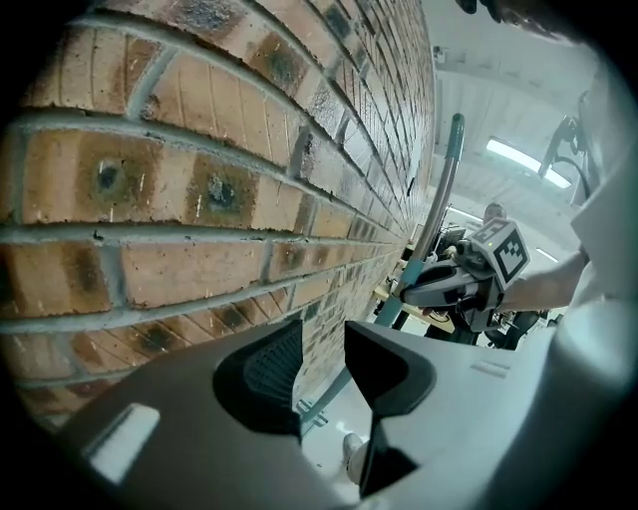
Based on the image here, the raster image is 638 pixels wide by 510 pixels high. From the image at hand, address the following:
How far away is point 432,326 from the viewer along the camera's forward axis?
44.74 inches

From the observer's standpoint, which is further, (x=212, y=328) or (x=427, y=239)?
(x=427, y=239)

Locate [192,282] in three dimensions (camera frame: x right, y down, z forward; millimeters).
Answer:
(-100, 24, 95)

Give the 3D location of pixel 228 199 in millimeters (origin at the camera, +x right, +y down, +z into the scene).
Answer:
(-68, -38, 97)

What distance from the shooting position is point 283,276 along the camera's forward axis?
183 millimetres

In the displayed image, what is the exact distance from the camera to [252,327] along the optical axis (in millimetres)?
168

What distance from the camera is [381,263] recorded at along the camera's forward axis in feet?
2.64

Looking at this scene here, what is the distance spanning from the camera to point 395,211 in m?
0.60

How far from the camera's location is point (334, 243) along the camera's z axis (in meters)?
0.26

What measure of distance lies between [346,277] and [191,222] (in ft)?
1.16

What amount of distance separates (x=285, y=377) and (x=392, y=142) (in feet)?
1.52

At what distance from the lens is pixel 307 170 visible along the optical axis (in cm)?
14.6

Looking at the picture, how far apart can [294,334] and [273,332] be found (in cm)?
1.6

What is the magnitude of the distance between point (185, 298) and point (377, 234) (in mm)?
500

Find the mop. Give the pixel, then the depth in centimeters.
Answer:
[444, 189], 17.5 centimeters

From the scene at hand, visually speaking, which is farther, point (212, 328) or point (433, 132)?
point (433, 132)

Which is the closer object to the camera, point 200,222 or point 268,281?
point 200,222

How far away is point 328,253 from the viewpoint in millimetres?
254
